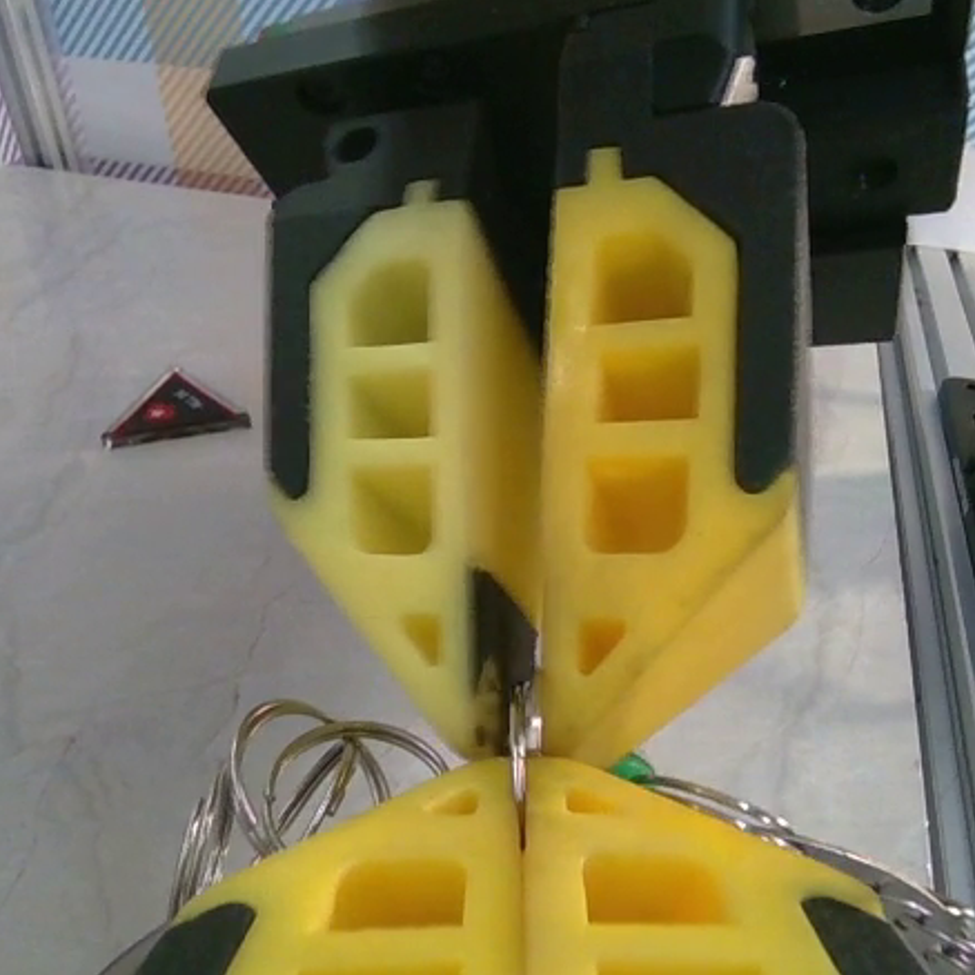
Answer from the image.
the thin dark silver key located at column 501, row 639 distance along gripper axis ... 1.0 cm.
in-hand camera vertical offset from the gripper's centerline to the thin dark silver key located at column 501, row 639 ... 1.5 cm up.
